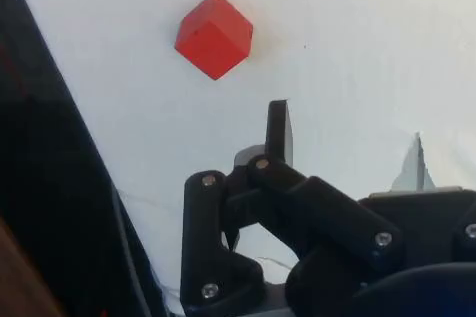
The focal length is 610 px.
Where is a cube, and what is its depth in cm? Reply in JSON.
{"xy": [213, 35], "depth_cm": 54.3}
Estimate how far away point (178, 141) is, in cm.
70.6
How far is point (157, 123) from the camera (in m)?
0.686
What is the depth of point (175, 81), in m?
0.644
